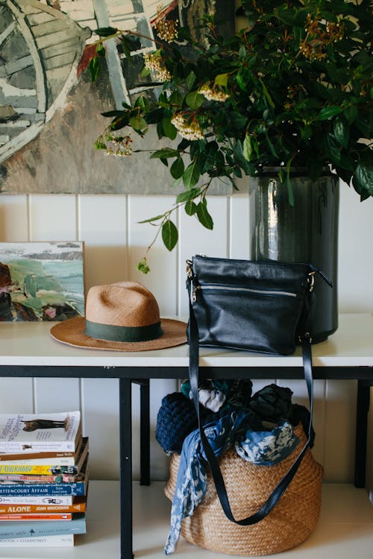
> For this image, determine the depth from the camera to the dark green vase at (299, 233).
2.19 m.
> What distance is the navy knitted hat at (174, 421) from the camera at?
2.34 m.
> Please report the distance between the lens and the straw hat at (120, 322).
2.25 m.
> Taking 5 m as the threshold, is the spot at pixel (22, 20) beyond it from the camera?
No.
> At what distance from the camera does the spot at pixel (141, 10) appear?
2.46 m.
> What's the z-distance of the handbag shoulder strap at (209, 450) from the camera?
2.18 m.
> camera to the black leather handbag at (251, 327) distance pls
2.14 m.
